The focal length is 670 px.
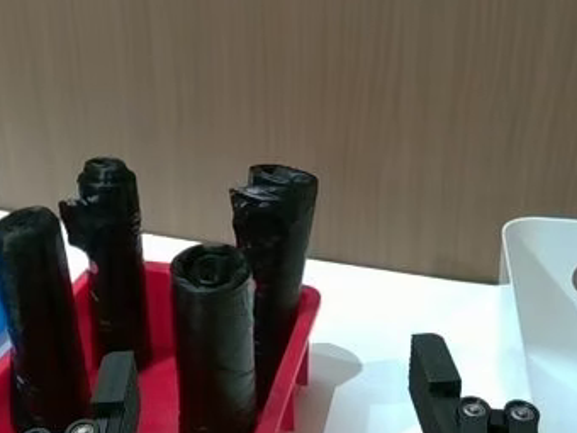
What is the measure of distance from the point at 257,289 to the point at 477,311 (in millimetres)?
236

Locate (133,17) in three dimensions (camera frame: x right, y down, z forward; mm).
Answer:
(-146, -187, 611)

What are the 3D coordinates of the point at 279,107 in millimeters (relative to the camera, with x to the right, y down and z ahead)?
(-9, -101, 611)

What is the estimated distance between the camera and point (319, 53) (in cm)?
57.9

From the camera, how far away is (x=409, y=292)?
2.033 ft

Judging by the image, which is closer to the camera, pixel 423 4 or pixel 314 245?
pixel 423 4

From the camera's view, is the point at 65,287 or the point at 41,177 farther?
the point at 41,177

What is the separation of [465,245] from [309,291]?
20.2 cm

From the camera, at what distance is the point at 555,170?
569 millimetres

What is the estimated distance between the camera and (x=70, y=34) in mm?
636

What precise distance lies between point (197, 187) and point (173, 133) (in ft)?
0.198

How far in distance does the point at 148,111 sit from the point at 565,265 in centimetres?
39.7

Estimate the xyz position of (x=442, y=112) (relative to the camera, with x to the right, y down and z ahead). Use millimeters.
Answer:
(131, -89, 573)

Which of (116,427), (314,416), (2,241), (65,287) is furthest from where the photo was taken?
(314,416)

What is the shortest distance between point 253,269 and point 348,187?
210 mm

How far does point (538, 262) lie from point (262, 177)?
0.213m

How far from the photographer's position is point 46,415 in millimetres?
399

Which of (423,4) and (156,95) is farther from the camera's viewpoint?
(156,95)

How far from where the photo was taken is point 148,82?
63.5 cm

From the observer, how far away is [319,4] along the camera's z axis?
1.837 feet

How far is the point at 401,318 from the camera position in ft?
1.916

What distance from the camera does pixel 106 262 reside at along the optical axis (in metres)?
0.462

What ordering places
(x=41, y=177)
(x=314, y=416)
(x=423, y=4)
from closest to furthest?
(x=314, y=416) < (x=423, y=4) < (x=41, y=177)
